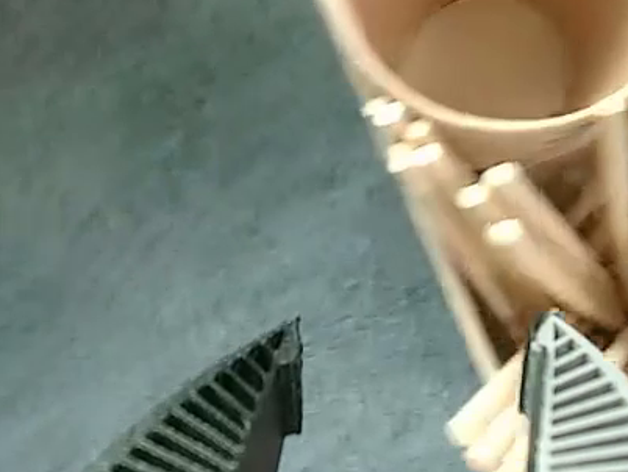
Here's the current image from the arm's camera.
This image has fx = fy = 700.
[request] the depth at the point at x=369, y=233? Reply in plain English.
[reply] From where the picture was taken, the point at x=369, y=233 is about 327 millimeters away.
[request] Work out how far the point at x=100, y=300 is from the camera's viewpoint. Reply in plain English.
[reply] By my estimate, the point at x=100, y=300 is 355 millimeters from the camera.
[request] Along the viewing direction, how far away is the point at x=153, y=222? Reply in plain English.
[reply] Looking through the camera, the point at x=153, y=222 is about 354 millimeters away.
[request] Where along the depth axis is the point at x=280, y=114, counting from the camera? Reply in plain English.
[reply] By my estimate, the point at x=280, y=114 is 347 millimeters from the camera.
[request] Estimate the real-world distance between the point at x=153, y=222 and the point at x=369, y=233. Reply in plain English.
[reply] The straight-line distance between the point at x=153, y=222 and the point at x=369, y=233 is 109 millimeters.
